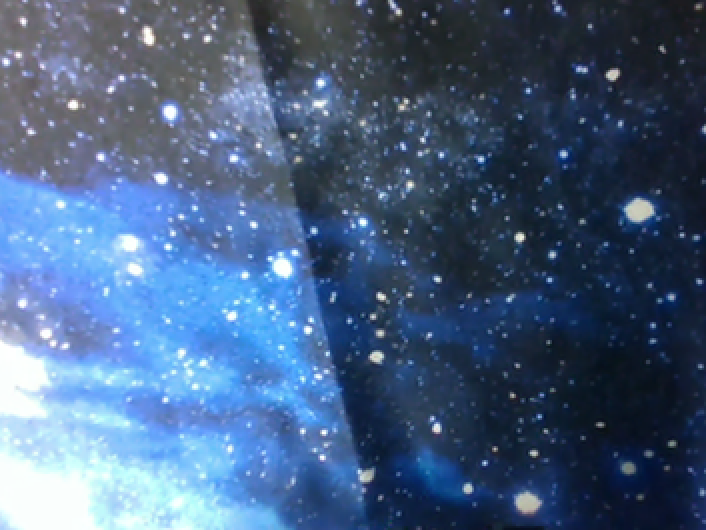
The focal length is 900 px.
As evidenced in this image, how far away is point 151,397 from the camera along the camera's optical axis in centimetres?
32.8

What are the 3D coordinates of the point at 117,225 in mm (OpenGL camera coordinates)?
(-76, 13, -306)

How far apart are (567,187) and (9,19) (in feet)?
0.576

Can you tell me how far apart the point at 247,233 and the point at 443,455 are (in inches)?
3.95

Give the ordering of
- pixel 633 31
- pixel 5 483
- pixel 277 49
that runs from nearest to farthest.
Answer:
pixel 633 31 → pixel 277 49 → pixel 5 483

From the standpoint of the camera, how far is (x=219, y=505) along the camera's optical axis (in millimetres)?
337

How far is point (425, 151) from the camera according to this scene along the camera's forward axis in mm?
273

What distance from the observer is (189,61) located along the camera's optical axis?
0.281m

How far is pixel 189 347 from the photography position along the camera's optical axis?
1.039 ft

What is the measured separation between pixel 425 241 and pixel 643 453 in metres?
0.102

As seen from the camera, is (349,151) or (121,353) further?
(121,353)

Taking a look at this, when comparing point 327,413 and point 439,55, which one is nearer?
point 439,55

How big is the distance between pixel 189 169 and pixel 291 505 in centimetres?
12.5

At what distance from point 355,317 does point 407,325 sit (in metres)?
0.017

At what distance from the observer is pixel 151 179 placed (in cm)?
29.8

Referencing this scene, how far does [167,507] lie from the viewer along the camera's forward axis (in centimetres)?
34.3

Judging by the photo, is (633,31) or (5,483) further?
(5,483)

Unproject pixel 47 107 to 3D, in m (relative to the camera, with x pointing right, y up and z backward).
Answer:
(-0.094, 0.049, -0.298)

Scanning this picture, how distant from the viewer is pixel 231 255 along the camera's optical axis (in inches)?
11.85

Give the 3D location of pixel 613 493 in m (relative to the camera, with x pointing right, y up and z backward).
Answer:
(0.088, -0.078, -0.299)

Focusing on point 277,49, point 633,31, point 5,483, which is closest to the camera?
point 633,31

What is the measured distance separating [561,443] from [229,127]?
0.487 ft

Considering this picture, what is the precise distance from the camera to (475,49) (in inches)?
10.21
